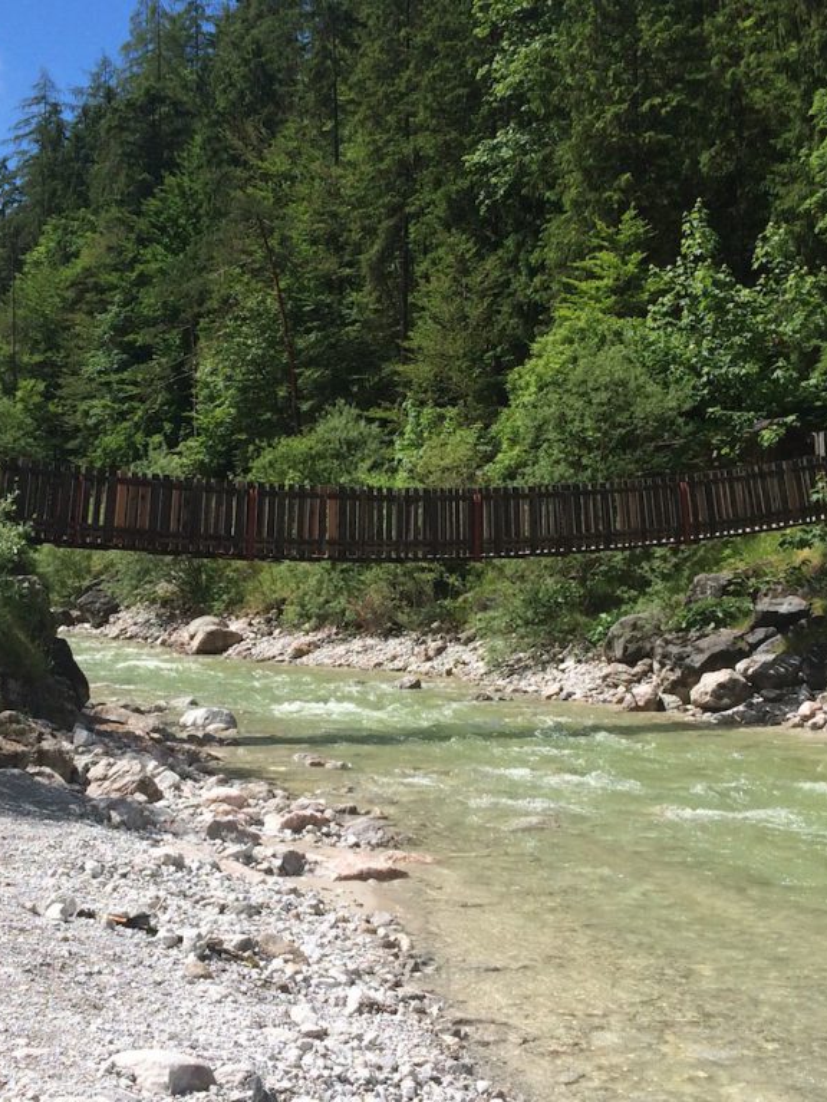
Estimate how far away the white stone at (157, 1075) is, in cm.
398.8
